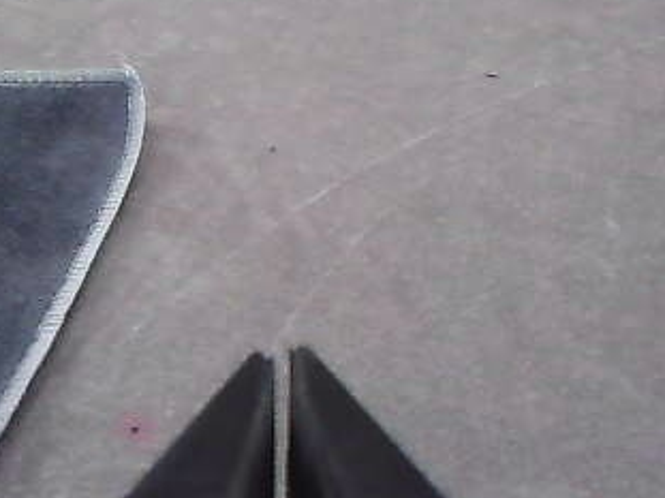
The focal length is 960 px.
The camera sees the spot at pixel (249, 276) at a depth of 314 mm.
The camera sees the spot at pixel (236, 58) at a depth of 425 mm.
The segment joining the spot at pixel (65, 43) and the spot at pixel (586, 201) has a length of 229 mm.
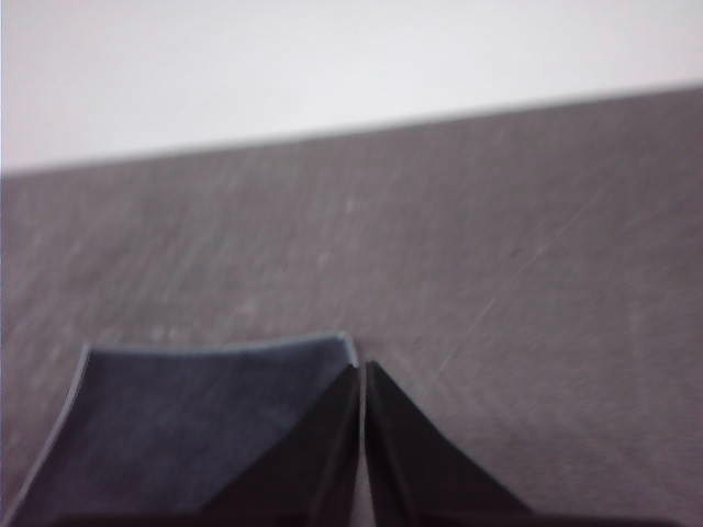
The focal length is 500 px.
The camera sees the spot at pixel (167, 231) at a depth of 613 mm.
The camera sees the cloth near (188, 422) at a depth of 395 mm.
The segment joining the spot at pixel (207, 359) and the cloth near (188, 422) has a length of 61 mm.
